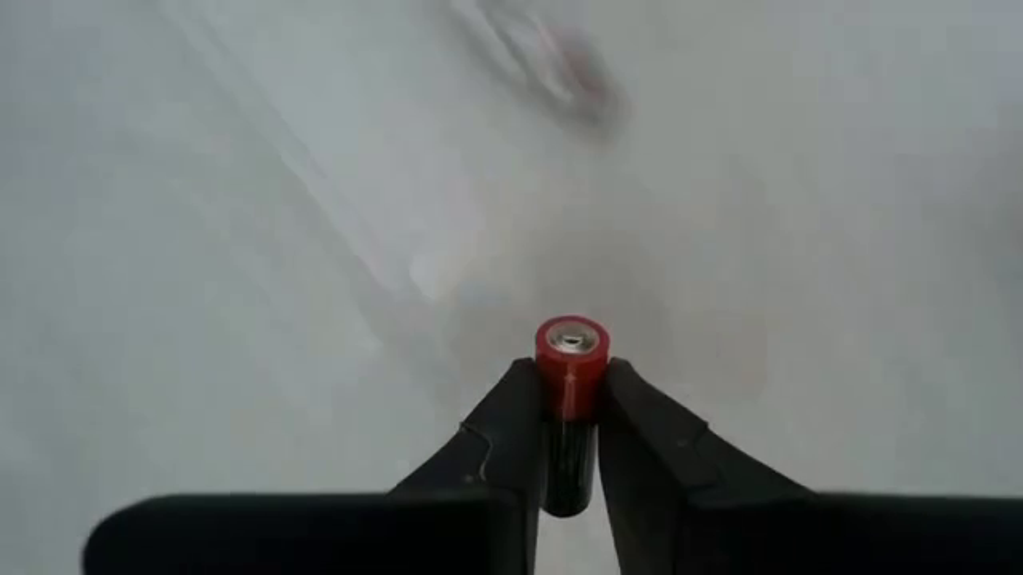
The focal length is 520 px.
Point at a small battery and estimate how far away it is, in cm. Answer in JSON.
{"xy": [573, 342], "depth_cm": 9.7}
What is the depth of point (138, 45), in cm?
18.2
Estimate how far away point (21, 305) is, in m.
0.197
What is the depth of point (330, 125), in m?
0.174
